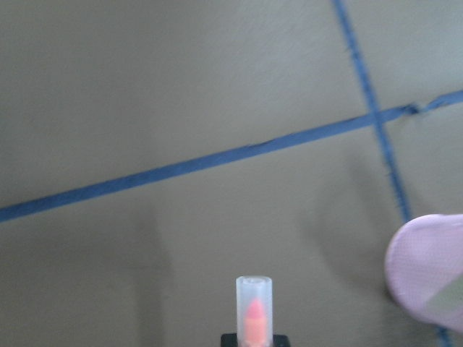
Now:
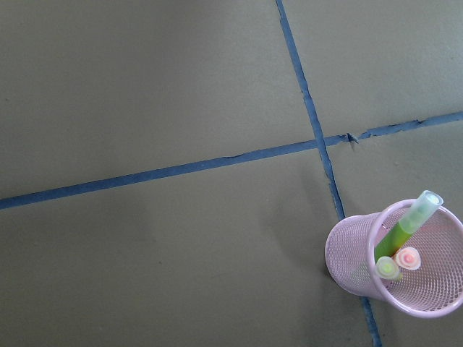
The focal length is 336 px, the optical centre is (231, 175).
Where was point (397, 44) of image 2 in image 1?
out of view
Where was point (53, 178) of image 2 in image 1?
[35, 168]
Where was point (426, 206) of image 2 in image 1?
out of view
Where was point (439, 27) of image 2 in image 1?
out of view
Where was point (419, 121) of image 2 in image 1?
out of view
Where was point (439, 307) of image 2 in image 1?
out of view
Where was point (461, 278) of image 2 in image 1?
out of view
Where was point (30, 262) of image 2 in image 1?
[13, 293]
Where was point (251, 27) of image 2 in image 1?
out of view
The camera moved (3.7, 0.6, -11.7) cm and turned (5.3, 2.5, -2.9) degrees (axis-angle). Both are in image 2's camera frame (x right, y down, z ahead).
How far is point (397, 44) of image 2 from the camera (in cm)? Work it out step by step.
Match in image 1: out of view, so can't triangulate
Depth by eye ≈ 41.9 cm
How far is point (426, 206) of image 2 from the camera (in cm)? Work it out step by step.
Match in image 1: out of view, so can't triangulate
Depth by eye ≈ 25.0 cm
